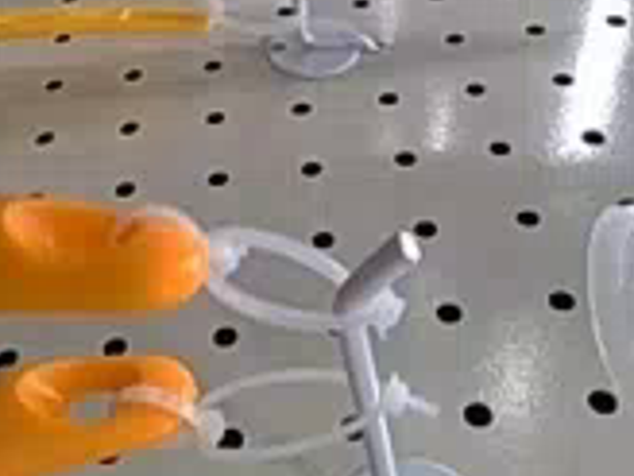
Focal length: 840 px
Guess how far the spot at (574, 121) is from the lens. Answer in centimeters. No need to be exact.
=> about 27 centimeters
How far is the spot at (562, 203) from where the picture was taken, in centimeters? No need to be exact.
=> about 25 centimeters
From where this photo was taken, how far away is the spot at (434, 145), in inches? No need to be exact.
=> about 10 inches
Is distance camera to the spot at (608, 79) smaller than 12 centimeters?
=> no
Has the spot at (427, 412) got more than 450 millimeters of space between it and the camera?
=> no
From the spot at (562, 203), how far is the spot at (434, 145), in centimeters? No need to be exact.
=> about 4 centimeters
